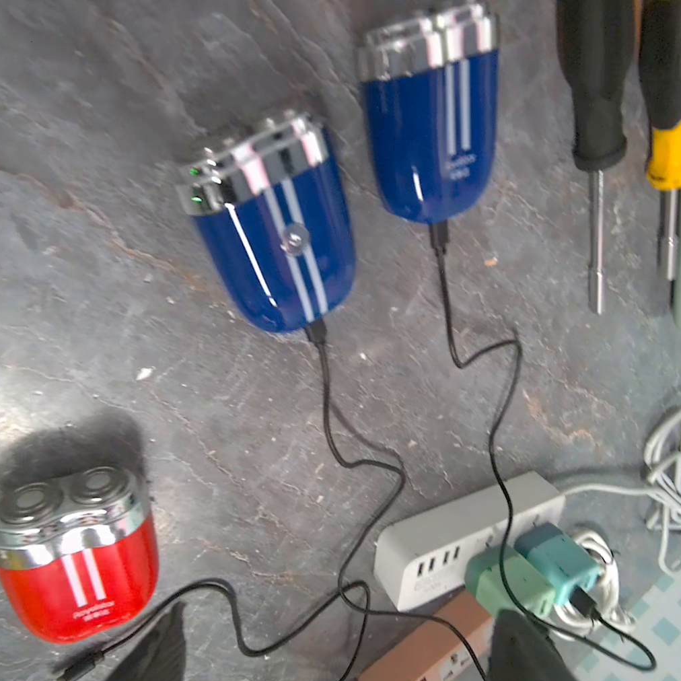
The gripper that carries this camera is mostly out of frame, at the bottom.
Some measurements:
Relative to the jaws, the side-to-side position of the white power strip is 6.0 centimetres to the right.
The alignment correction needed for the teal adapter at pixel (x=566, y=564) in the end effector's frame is 16.4 centimetres to the right and 16.0 centimetres down.
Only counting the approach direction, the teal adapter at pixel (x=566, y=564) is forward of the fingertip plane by 17.2 centimetres.
